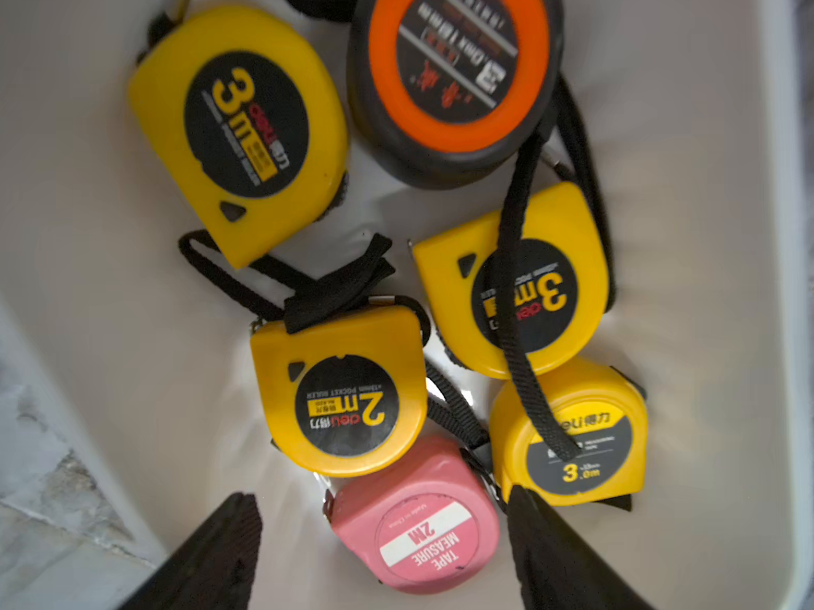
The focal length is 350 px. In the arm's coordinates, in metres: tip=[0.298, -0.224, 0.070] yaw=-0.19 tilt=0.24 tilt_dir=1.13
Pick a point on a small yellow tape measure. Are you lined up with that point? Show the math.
Small yellow tape measure: pixel (597, 402)
Where the gripper would land: (380, 445)
Error right in the picture: about 0.076 m
Error up in the picture: about 0.013 m
Picture right, in the arm's axes = (cos(yaw), sin(yaw)) = (cos(-0.19), sin(-0.19)) = (0.982, -0.189)
Picture up, in the arm's axes = (-sin(yaw), cos(yaw)) = (0.189, 0.982)
Move = error right * picture right + error up * picture up = 0.076 * (0.982, -0.189) + 0.013 * (0.189, 0.982) = (0.077, -0.002) m
Goal = tip + move = (0.298, -0.224) + (0.077, -0.002) = (0.375, -0.226) m
Distance to move = sqrt(0.077^2 + (-0.002)^2) = 0.077 m
Lined up (within 0.02 m)? 0.077 >= 0.02, so no
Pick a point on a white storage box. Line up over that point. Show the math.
White storage box: pixel (50, 204)
Where the gripper would land: (380, 445)
Error right in the picture: about -0.075 m
Error up in the picture: about 0.074 m
Picture right, in the arm's axes = (cos(yaw), sin(yaw)) = (cos(-0.19), sin(-0.19)) = (0.982, -0.189)
Picture up, in the arm's axes = (-sin(yaw), cos(yaw)) = (0.189, 0.982)
Move = error right * picture right + error up * picture up = -0.075 * (0.982, -0.189) + 0.074 * (0.189, 0.982) = (-0.060, 0.087) m
Goal = tip + move = (0.298, -0.224) + (-0.060, 0.087) = (0.238, -0.137) m
Distance to move = sqrt((-0.060)^2 + 0.087^2) = 0.106 m
Already lined up (within 0.02 m)? 0.106 >= 0.02, so no
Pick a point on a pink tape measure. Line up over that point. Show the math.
Pink tape measure: pixel (412, 517)
Where the gripper would land: (380, 445)
Error right in the picture: about 0.013 m
Error up in the picture: about -0.038 m
Picture right, in the arm's axes = (cos(yaw), sin(yaw)) = (cos(-0.19), sin(-0.19)) = (0.982, -0.189)
Picture up, in the arm's axes = (-sin(yaw), cos(yaw)) = (0.189, 0.982)
Move = error right * picture right + error up * picture up = 0.013 * (0.982, -0.189) + (-0.038) * (0.189, 0.982) = (0.006, -0.040) m
Goal = tip + move = (0.298, -0.224) + (0.006, -0.040) = (0.304, -0.264) m
Distance to move = sqrt(0.006^2 + (-0.040)^2) = 0.040 m
Already lined up (within 0.02 m)? 0.040 >= 0.02, so no
